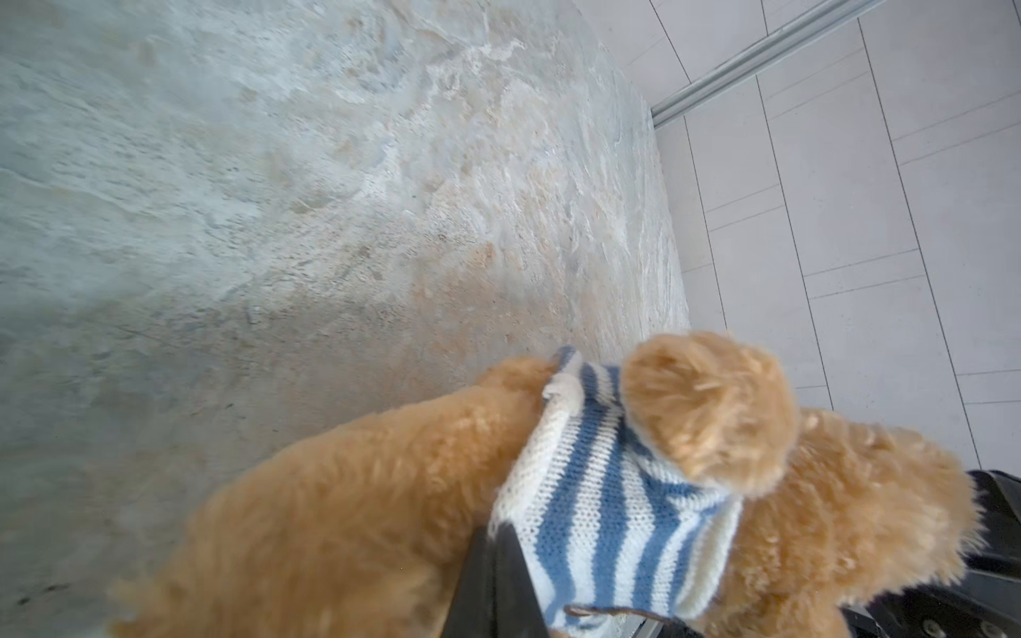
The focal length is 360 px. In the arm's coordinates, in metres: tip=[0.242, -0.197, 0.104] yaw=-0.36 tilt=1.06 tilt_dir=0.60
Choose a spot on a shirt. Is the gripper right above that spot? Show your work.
Shirt: pixel (602, 497)
Going straight down, the gripper lands at: (332, 516)
Error right in the picture ~ 0.021 m
Error up in the picture ~ 0.011 m
Picture right, in the arm's axes = (cos(yaw), sin(yaw)) = (cos(-0.36), sin(-0.36)) = (0.936, -0.352)
Picture up, in the arm's axes = (-sin(yaw), cos(yaw)) = (0.352, 0.936)
Move = error right * picture right + error up * picture up = 0.021 * (0.936, -0.352) + 0.011 * (0.352, 0.936) = (0.024, 0.003) m
New position = tip + move = (0.242, -0.197) + (0.024, 0.003) = (0.266, -0.194) m
Distance to move = sqrt(0.024**2 + 0.003**2) = 0.024 m
Lined up (within 0.02 m)? 0.024 >= 0.02, so no
